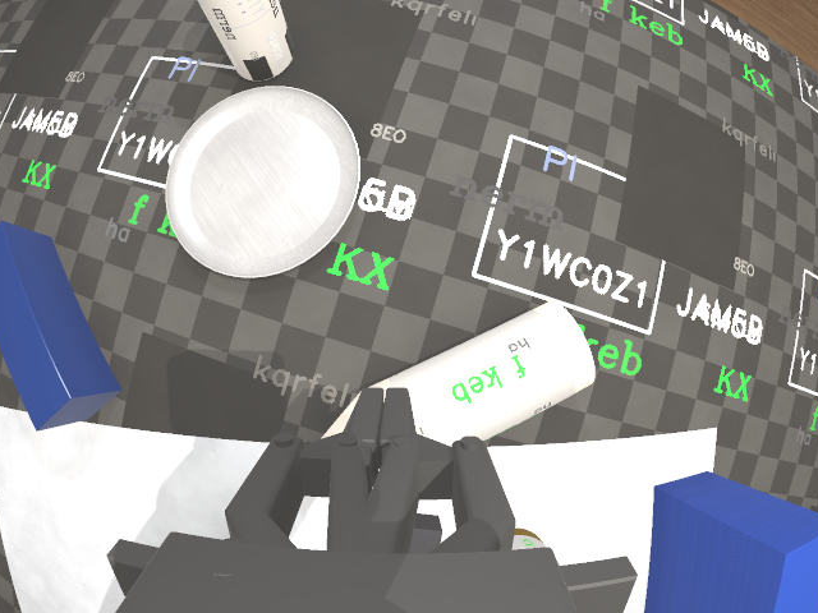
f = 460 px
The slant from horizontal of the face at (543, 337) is 29°.
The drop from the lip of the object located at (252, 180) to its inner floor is 12 mm.
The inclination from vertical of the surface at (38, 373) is 90°.
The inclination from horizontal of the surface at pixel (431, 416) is 5°.
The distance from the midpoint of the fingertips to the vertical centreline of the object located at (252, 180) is 173 mm.
